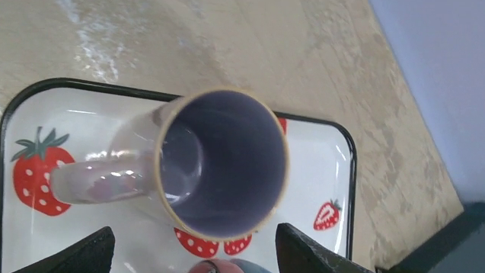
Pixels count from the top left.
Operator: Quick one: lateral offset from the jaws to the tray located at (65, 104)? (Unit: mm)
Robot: It's 103 millimetres left.
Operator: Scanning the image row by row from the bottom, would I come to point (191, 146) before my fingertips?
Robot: No.
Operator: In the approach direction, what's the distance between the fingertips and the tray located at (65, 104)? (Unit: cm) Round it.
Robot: I'd say 12 centimetres.
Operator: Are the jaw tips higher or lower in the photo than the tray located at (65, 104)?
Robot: In the photo, the jaw tips appear lower than the tray located at (65, 104).
